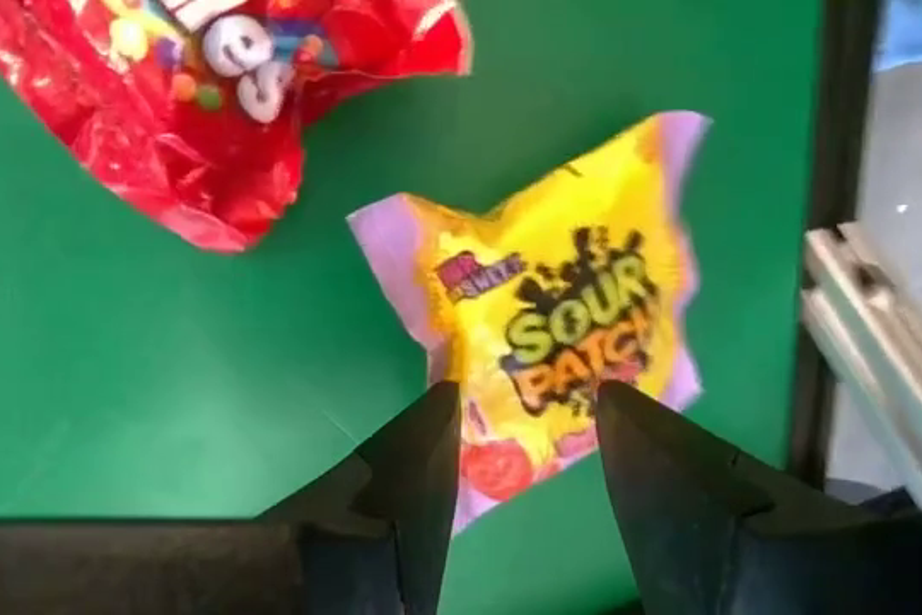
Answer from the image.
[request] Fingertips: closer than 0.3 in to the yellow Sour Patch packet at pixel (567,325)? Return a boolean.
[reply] false
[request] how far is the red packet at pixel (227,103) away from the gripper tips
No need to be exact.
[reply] approx 0.08 m
